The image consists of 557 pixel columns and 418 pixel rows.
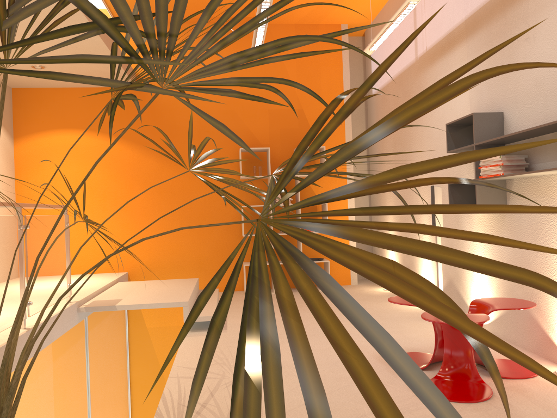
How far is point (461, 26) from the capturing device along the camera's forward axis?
446cm

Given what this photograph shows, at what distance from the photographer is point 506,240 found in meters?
0.72

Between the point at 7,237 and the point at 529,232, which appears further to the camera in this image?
the point at 529,232

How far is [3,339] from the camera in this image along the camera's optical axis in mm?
3162

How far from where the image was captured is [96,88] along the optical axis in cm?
674

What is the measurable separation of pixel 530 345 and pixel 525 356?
3573 mm

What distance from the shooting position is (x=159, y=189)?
6.82 meters

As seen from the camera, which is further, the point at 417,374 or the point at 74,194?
the point at 74,194

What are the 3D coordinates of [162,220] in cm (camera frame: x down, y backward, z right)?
(16, -682, -163)

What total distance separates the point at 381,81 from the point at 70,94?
14.2 feet

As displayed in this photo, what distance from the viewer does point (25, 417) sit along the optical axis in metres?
3.38

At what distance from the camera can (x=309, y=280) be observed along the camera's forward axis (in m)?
0.75

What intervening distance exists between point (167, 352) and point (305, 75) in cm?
444

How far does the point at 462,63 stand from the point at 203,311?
3.43 m

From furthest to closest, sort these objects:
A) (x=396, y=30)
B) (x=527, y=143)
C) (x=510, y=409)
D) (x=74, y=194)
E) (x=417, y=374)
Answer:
(x=396, y=30), (x=510, y=409), (x=74, y=194), (x=527, y=143), (x=417, y=374)

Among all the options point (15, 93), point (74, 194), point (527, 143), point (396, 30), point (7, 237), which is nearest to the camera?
point (527, 143)

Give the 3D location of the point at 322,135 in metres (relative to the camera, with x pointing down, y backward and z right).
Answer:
(-0.15, -0.95, 0.09)

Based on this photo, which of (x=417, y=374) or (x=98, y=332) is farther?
(x=98, y=332)

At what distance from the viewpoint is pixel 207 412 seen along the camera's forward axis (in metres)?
2.72

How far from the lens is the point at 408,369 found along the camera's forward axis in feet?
2.10

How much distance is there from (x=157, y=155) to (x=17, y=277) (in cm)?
372

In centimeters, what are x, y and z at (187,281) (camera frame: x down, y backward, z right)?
(89, -594, -112)

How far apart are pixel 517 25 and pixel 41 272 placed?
161 inches
